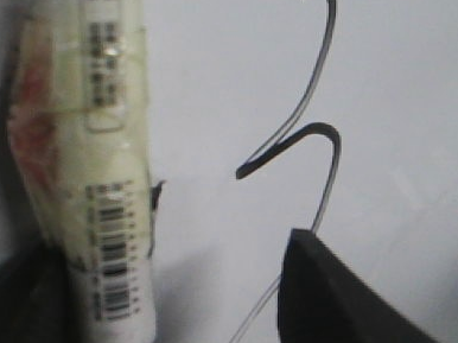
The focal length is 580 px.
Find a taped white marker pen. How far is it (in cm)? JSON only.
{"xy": [77, 126], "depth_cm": 8.6}
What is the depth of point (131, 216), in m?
0.091
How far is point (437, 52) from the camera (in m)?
0.172
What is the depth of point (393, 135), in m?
0.171
